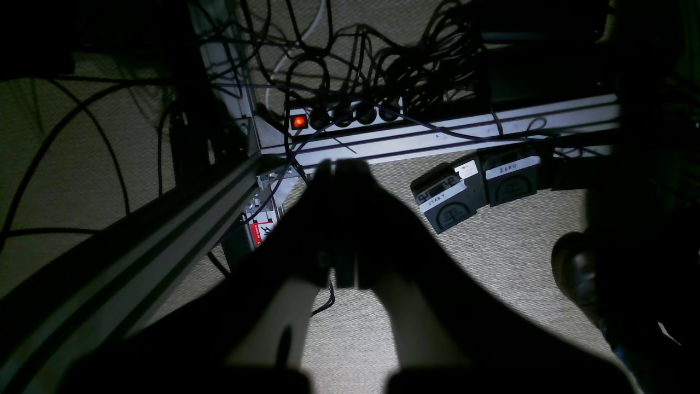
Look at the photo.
Query: I need to know if the surface at x=316, y=29 is closer than 100 centimetres to the camera.
Options: No | Yes
Result: Yes
Query: What's the camera's distance to the power strip at x=349, y=111?
Options: 57 centimetres | 10 centimetres | 32 centimetres | 18 centimetres
Result: 57 centimetres
Query: Does the gap between the lens and the surface at x=495, y=38 exceed 130 centimetres?
Options: Yes | No
Result: No
Query: I'd like to know the distance between the power strip at x=349, y=111 and the surface at x=403, y=93.
Options: 11 centimetres | 5 centimetres
Result: 11 centimetres
Query: What's the camera's distance to the surface at x=223, y=53?
Options: 52 centimetres | 210 centimetres | 420 centimetres | 105 centimetres
Result: 52 centimetres
Query: Does the surface at x=256, y=63 sit beyond the 100 centimetres mark from the camera?
Options: No | Yes
Result: No
Query: What depth does the camera see the surface at x=390, y=143 at?
Options: 57 centimetres | 240 centimetres | 117 centimetres
Result: 57 centimetres
